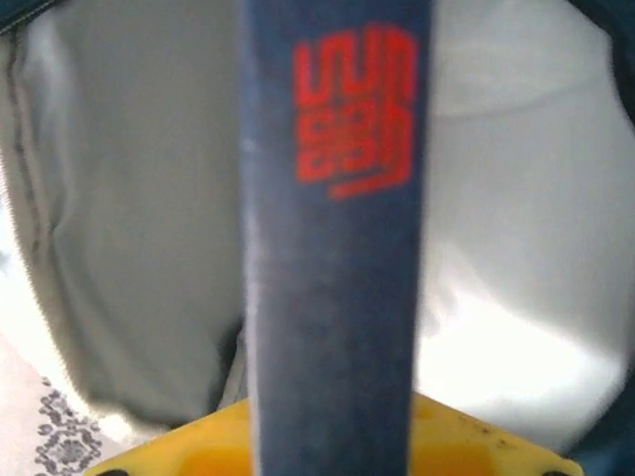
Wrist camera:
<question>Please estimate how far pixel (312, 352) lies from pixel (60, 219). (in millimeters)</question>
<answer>It comes to 168 millimeters.</answer>
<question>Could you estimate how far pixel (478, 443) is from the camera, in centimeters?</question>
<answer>Roughly 7.0 centimeters from the viewpoint.</answer>
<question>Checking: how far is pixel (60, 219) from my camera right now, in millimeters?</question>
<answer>I'd estimate 197 millimeters.</answer>
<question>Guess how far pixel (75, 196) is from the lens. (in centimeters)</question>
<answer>Roughly 20.0 centimeters from the viewpoint.</answer>
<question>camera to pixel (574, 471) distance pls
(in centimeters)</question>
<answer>Looks like 6.4 centimeters.</answer>
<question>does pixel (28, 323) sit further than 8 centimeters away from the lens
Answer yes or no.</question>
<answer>Yes</answer>
